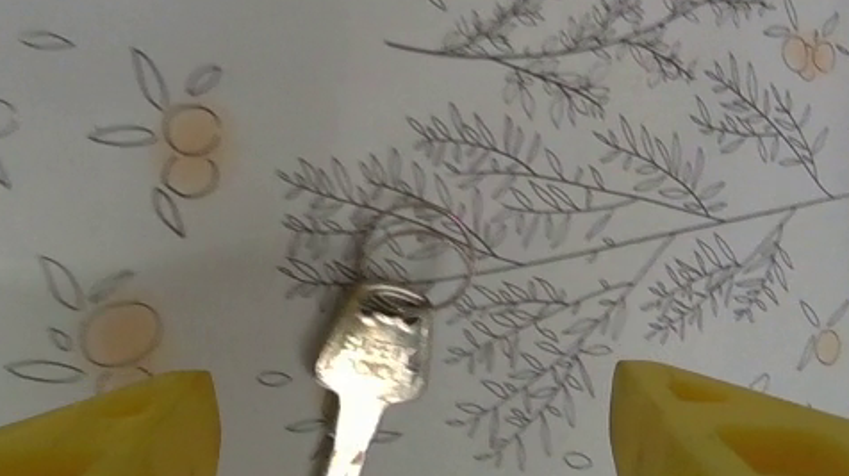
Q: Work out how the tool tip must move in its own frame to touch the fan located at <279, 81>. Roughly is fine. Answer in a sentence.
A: No fan in view, so I can't say.
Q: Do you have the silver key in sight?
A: yes
